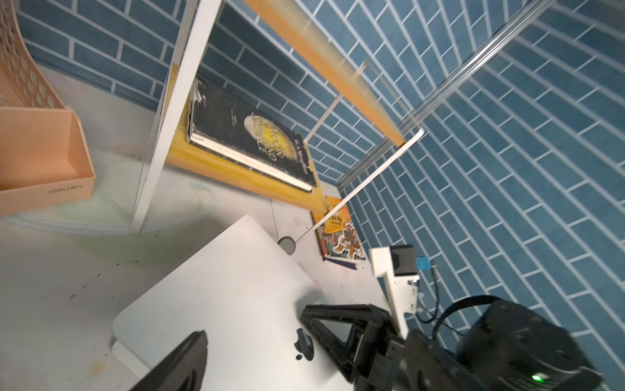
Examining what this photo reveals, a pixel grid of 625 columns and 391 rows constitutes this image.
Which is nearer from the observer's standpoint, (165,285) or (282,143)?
(165,285)

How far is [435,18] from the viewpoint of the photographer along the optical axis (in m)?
0.546

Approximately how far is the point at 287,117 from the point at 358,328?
1.897ft

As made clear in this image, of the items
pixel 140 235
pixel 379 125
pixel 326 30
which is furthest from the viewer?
pixel 326 30

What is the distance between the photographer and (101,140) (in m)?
0.378

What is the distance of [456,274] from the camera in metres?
0.636

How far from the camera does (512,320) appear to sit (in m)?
0.183

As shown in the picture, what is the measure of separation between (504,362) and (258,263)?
9.65 inches

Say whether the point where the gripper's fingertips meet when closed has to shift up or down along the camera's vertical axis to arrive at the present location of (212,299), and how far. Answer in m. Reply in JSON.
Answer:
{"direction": "down", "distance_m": 0.036}

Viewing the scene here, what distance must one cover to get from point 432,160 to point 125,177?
0.823m

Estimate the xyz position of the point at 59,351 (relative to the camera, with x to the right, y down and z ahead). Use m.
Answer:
(-0.260, 0.140, 0.229)

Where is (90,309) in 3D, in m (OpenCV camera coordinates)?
(-0.258, 0.112, 0.261)

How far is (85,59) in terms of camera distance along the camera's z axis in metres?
0.419

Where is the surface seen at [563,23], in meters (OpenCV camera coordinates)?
(0.666, -0.449, 0.569)

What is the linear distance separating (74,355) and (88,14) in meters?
0.497

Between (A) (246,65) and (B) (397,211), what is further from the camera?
(B) (397,211)

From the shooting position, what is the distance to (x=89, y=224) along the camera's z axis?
303 mm

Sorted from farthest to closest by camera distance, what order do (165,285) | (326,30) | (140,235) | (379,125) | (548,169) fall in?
(548,169) > (326,30) > (140,235) > (379,125) > (165,285)

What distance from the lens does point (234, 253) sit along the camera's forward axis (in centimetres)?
26.9

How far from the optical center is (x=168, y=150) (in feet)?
0.779

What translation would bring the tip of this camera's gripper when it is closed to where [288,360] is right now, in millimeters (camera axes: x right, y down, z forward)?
(-18, 102, 141)

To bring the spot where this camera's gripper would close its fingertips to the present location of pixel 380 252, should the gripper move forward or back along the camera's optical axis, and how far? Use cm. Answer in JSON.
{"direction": "forward", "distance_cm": 13.4}

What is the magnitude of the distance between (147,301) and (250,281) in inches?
3.93

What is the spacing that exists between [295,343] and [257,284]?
76mm

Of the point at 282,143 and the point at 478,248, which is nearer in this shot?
the point at 282,143

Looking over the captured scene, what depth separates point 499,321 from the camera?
185mm

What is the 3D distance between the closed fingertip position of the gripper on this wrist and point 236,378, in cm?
15.5
